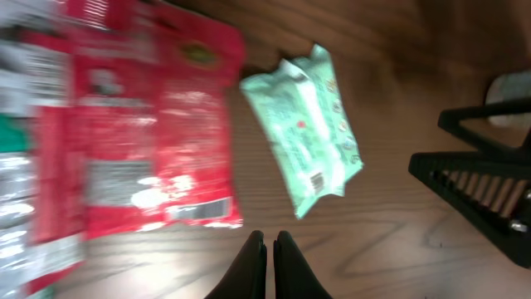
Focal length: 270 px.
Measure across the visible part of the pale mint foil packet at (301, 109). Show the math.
Physical span: about 13.4 cm
Opposite edges: (281, 62), (338, 194)
Apparent span = sqrt((338 - 281)^2 + (194 - 62)^2) = 144 px
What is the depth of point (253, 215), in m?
0.244
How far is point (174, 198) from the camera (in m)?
0.180
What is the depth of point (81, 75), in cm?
15.3
